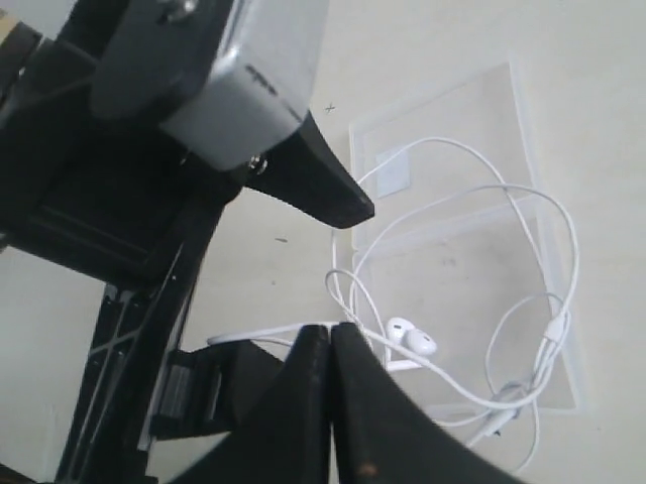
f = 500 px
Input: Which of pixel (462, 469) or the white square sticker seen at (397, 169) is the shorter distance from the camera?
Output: Pixel (462, 469).
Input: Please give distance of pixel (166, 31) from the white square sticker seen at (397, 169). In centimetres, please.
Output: 24.1 cm.
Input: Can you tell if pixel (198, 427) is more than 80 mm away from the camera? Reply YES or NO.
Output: YES.
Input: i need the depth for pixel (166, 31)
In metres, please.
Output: 0.086 m.
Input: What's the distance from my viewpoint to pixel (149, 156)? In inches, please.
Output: 5.0 in.
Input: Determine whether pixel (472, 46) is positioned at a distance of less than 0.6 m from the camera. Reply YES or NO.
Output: YES.
